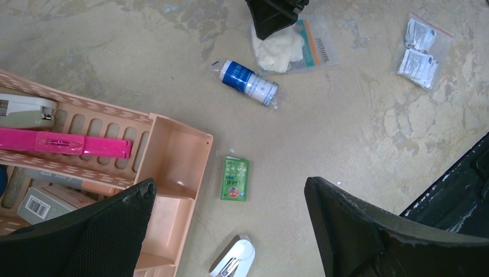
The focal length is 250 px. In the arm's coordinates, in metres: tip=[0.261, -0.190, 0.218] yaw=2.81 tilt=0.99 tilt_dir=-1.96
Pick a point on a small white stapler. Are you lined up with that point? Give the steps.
Small white stapler: at (233, 262)
Where the gripper would land if lowered straight down: (229, 181)
Error right in the image ≈ 0.005 m
Error up in the image ≈ -0.102 m
Image right, in the arm's axes = (cos(yaw), sin(yaw)) = (cos(2.81), sin(2.81)) = (-0.946, 0.326)
Image up, in the arm's axes = (-sin(yaw), cos(yaw)) = (-0.326, -0.946)
Move = error right × image right + error up × image up = 0.005 × (-0.946, 0.326) + (-0.102) × (-0.326, -0.946) = (0.029, 0.098) m
Goal = tip + move = (0.261, -0.190) + (0.029, 0.098) = (0.290, -0.092) m
Length of the move = √(0.029² + 0.098²) = 0.102 m
Lined up (within 0.02 m)? 0.102 ≥ 0.02, so no
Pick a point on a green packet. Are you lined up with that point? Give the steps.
Green packet: at (234, 169)
Where the gripper would land if lowered straight down: (229, 181)
Error right in the image ≈ 0.007 m
Error up in the image ≈ 0.015 m
Image right, in the arm's axes = (cos(yaw), sin(yaw)) = (cos(2.81), sin(2.81)) = (-0.946, 0.326)
Image up, in the arm's axes = (-sin(yaw), cos(yaw)) = (-0.326, -0.946)
Move = error right × image right + error up × image up = 0.007 × (-0.946, 0.326) + 0.015 × (-0.326, -0.946) = (-0.012, -0.012) m
Goal = tip + move = (0.261, -0.190) + (-0.012, -0.012) = (0.249, -0.202) m
Length of the move = √((-0.012)² + (-0.012)²) = 0.017 m
Lined up (within 0.02 m)? 0.017 < 0.02, so yes
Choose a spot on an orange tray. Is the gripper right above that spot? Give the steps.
Orange tray: at (170, 151)
Where the gripper would land if lowered straight down: (229, 181)
Error right in the image ≈ -0.082 m
Error up in the image ≈ 0.041 m
Image right, in the arm's axes = (cos(yaw), sin(yaw)) = (cos(2.81), sin(2.81)) = (-0.946, 0.326)
Image up, in the arm's axes = (-sin(yaw), cos(yaw)) = (-0.326, -0.946)
Move = error right × image right + error up × image up = -0.082 × (-0.946, 0.326) + 0.041 × (-0.326, -0.946) = (0.064, -0.066) m
Goal = tip + move = (0.261, -0.190) + (0.064, -0.066) = (0.325, -0.256) m
Length of the move = √(0.064² + (-0.066)²) = 0.092 m
Lined up (within 0.02 m)? 0.092 ≥ 0.02, so no
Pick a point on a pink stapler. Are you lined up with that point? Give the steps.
Pink stapler: at (17, 139)
Where the gripper would land if lowered straight down: (229, 181)
Error right in the image ≈ -0.253 m
Error up in the image ≈ 0.048 m
Image right, in the arm's axes = (cos(yaw), sin(yaw)) = (cos(2.81), sin(2.81)) = (-0.946, 0.326)
Image up, in the arm's axes = (-sin(yaw), cos(yaw)) = (-0.326, -0.946)
Move = error right × image right + error up × image up = -0.253 × (-0.946, 0.326) + 0.048 × (-0.326, -0.946) = (0.224, -0.128) m
Goal = tip + move = (0.261, -0.190) + (0.224, -0.128) = (0.485, -0.318) m
Length of the move = √(0.224² + (-0.128)²) = 0.258 m
Lined up (within 0.02 m)? 0.258 ≥ 0.02, so no
